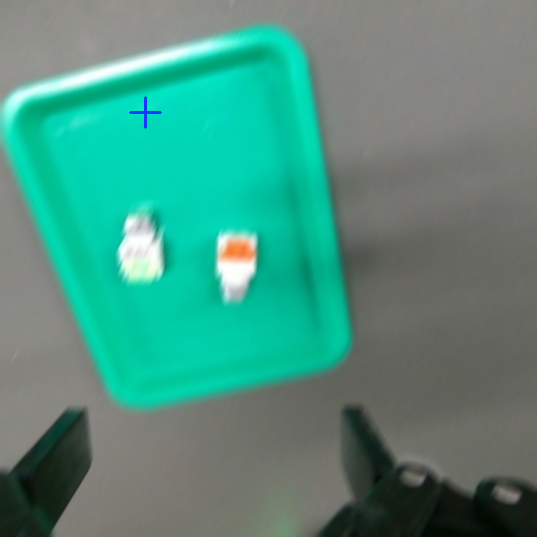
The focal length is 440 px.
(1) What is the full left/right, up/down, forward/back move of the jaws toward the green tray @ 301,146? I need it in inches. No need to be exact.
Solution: Right: 2 in, up: 6 in, forward: 9 in
